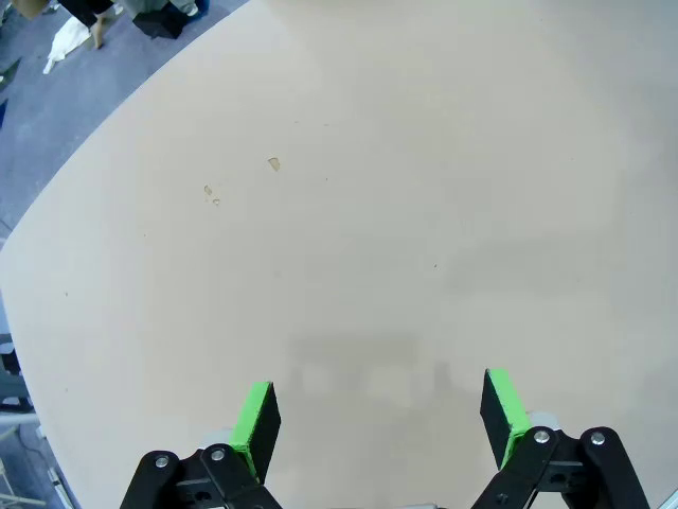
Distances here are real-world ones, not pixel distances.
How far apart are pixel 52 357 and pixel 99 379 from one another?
0.079 metres

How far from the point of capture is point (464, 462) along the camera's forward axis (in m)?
0.213

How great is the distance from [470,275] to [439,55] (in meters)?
0.170

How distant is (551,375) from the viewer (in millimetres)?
209

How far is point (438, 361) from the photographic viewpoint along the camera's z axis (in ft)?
0.748

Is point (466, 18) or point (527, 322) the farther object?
point (466, 18)

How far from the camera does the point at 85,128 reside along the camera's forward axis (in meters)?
1.521

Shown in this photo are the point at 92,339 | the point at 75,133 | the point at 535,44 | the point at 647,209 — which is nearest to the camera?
the point at 647,209

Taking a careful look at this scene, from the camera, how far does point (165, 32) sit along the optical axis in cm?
147.1

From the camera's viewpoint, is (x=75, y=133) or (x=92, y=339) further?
(x=75, y=133)

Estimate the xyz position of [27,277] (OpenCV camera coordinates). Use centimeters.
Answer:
(-35.1, 2.0, 33.2)

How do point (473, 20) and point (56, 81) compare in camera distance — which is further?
point (56, 81)

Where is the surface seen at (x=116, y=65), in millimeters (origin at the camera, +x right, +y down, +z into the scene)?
(-1139, -1001, 1561)

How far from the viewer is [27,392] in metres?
1.083

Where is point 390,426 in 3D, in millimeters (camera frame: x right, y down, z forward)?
(34, 107, 228)

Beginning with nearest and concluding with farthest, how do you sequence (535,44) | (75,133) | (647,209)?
1. (647,209)
2. (535,44)
3. (75,133)

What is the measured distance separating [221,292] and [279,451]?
0.120 metres

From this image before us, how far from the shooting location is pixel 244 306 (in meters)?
0.263

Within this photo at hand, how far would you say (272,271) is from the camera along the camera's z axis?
0.860 feet

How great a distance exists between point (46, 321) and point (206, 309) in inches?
8.35

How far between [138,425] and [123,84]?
1.809m

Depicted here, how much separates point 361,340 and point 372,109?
0.164m

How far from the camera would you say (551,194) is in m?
0.227
